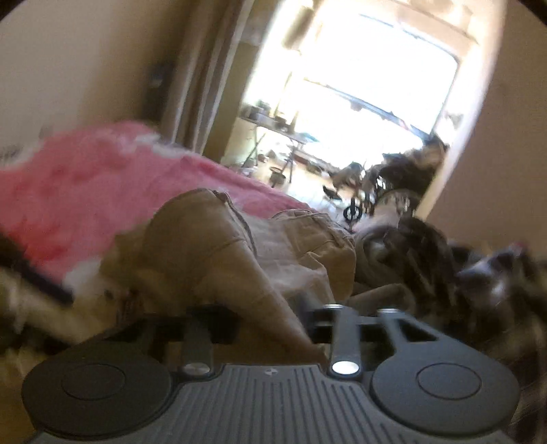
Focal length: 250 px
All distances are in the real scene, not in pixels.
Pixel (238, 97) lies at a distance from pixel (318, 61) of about 1.19 m.
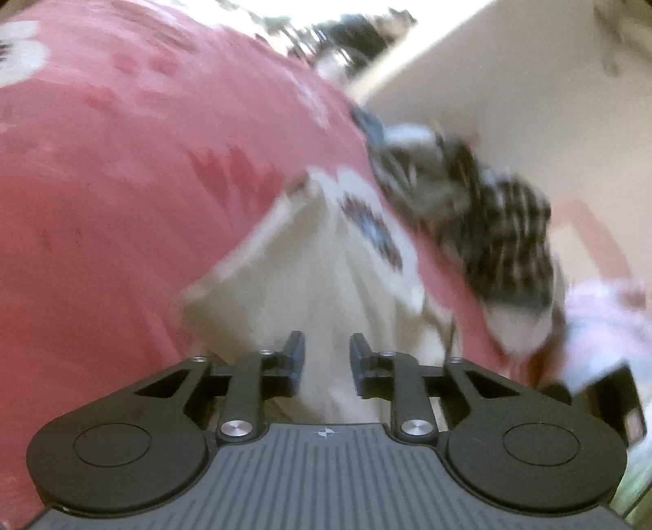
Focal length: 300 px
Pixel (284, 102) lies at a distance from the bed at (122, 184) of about 0.35 m.
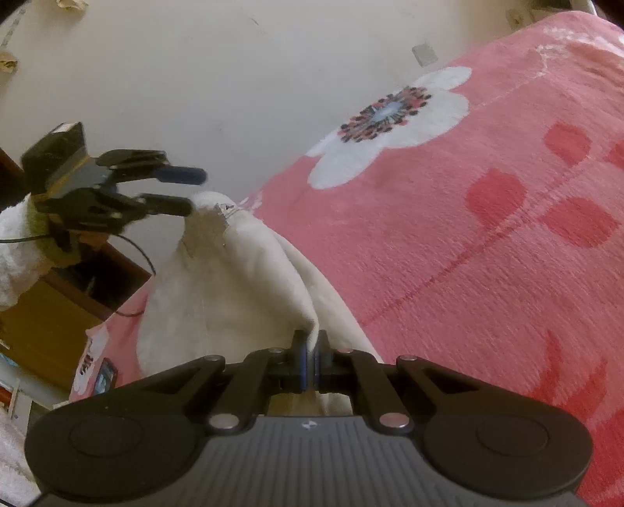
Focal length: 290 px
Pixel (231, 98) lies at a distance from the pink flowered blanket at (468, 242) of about 0.98 m.
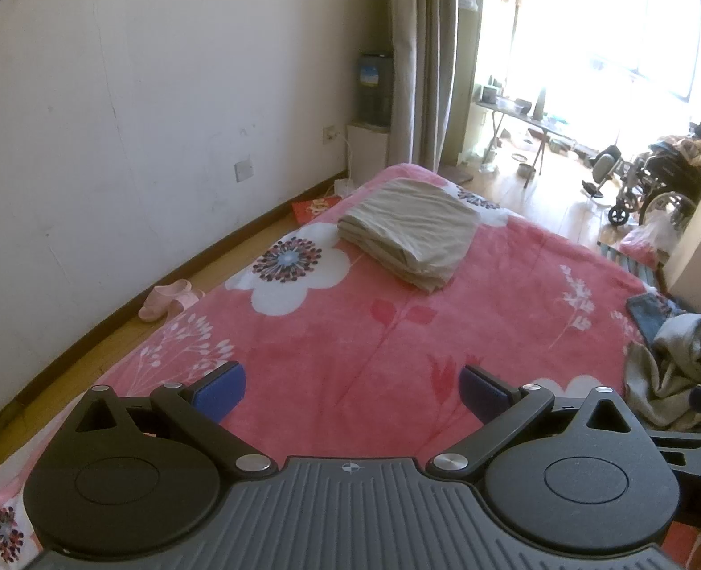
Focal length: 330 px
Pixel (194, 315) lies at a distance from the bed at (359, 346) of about 0.28 m.
